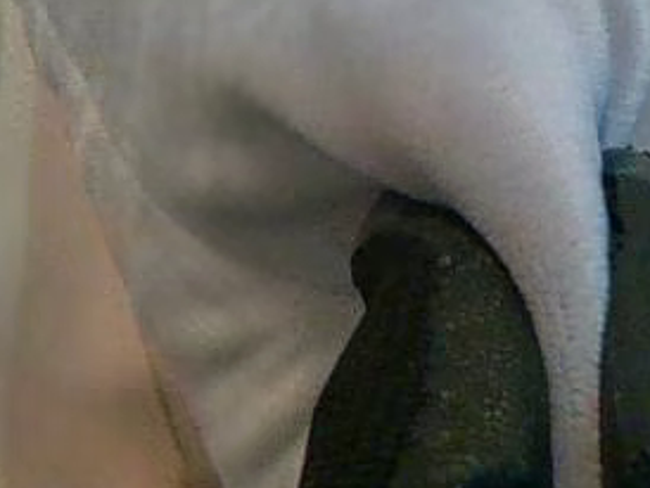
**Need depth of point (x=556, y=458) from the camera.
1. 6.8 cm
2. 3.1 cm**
1.

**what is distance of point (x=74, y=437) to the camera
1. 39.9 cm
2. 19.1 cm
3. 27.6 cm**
1.

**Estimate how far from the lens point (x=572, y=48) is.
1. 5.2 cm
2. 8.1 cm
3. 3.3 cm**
2.

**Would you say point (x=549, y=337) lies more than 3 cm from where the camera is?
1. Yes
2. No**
1.

